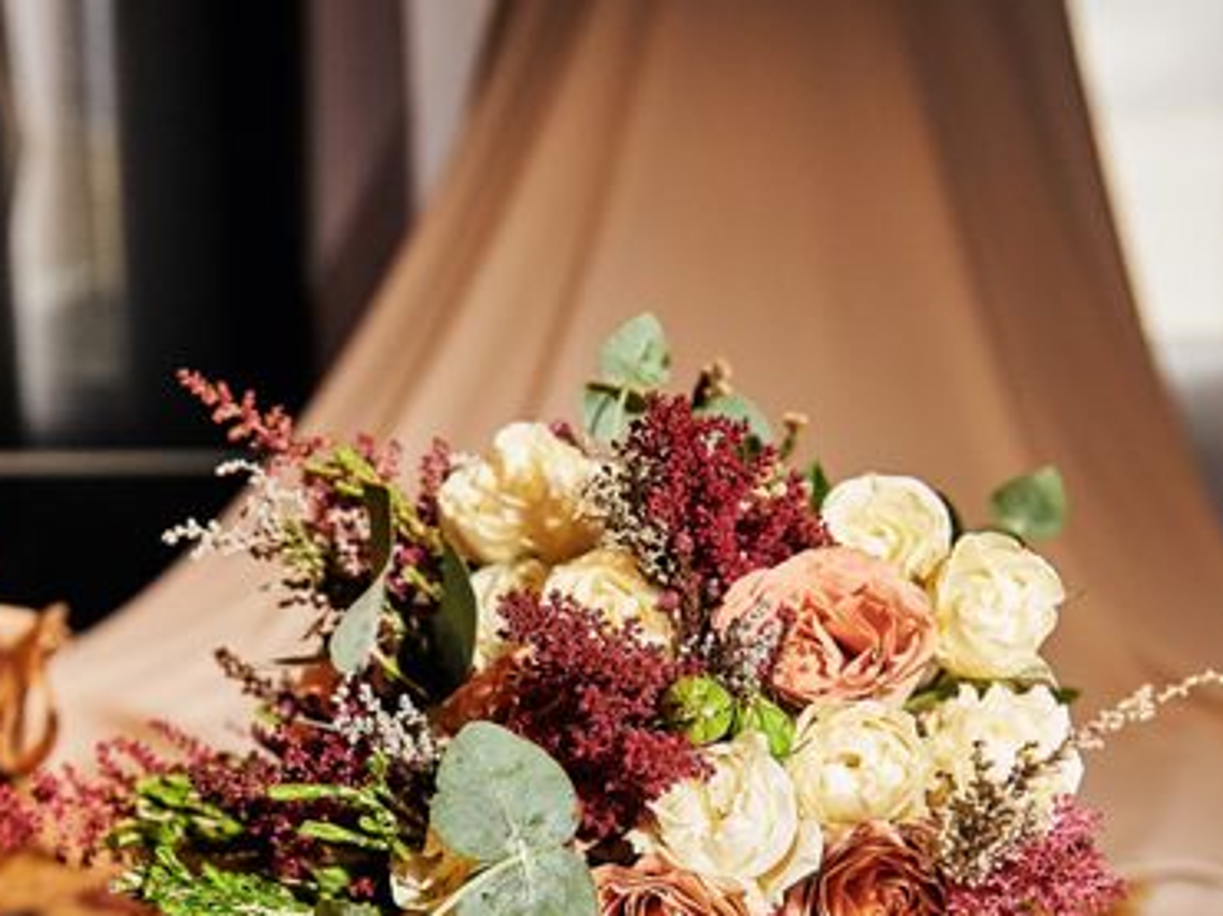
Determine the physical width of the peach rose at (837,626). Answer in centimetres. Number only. 6.4
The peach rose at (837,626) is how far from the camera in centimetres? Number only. 95.4
